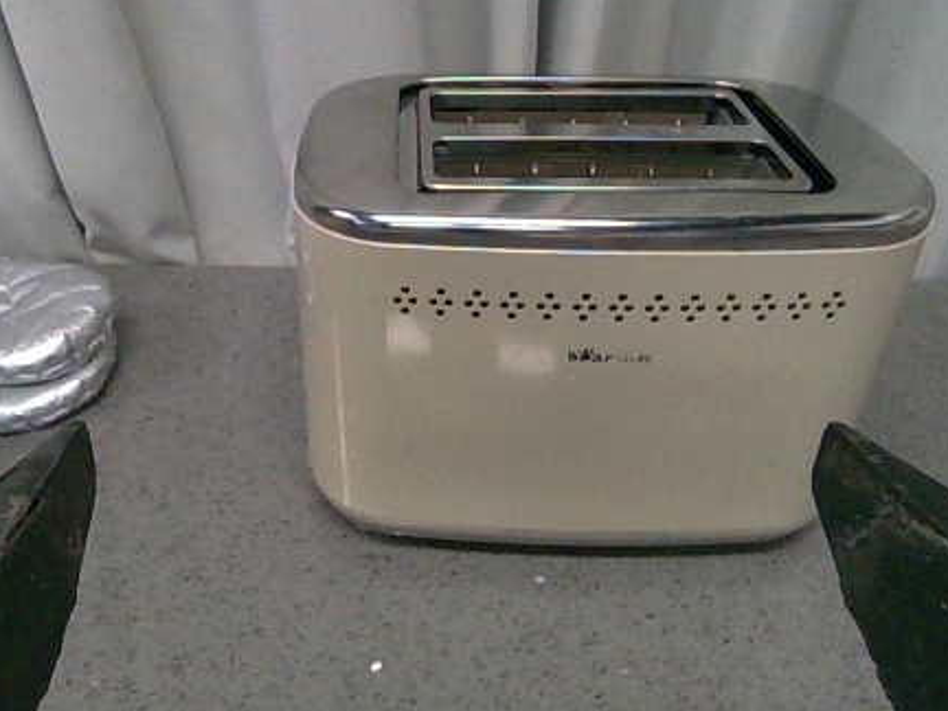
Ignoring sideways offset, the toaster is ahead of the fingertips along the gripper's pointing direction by 199 mm.
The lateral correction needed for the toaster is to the right.
